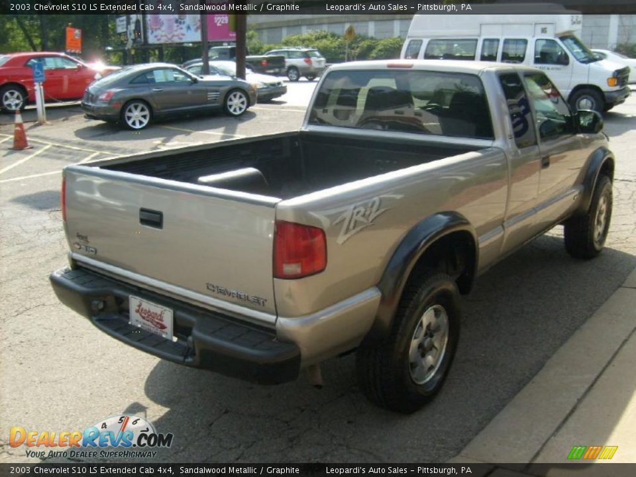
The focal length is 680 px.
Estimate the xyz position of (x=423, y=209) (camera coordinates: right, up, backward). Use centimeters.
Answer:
(55, 15, -354)

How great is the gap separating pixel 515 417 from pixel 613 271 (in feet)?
9.07

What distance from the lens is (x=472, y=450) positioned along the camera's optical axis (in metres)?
3.31

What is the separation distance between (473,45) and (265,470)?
1467cm

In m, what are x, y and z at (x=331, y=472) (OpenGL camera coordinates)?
(0.06, -1.10, -3.19)

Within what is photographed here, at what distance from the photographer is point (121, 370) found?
13.8 feet

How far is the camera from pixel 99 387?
3980 mm

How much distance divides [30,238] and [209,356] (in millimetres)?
4603

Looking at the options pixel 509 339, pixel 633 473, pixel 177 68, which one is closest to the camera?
pixel 633 473

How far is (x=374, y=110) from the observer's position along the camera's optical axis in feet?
16.7

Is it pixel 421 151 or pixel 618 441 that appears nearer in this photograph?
pixel 618 441

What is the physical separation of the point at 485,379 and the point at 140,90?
42.2 ft

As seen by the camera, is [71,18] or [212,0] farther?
[71,18]

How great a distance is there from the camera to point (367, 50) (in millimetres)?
47406

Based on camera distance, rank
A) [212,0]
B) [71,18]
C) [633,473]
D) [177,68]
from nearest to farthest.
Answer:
[633,473] < [177,68] < [212,0] < [71,18]

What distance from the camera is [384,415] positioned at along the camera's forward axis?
144 inches

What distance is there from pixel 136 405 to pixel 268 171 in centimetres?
208

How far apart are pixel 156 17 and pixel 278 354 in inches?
1394

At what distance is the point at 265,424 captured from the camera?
360 cm

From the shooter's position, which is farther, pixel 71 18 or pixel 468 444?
pixel 71 18

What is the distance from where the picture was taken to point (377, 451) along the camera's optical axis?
3.34m

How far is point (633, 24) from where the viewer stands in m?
41.2

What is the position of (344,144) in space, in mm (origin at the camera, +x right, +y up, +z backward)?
(199, 713, -5145)
